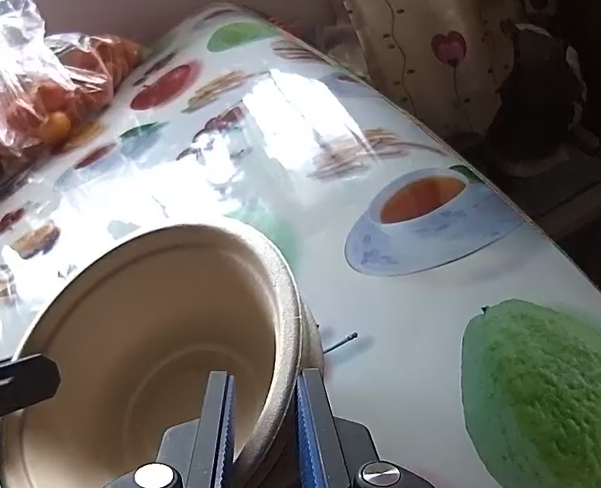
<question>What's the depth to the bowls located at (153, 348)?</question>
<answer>7.6 in</answer>
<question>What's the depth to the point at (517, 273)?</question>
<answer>7.7 in</answer>
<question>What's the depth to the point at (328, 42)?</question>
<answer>29.5 in</answer>
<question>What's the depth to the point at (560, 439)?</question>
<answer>5.7 in</answer>
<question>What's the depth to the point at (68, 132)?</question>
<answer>19.7 in</answer>
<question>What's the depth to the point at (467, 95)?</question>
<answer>20.0 in</answer>
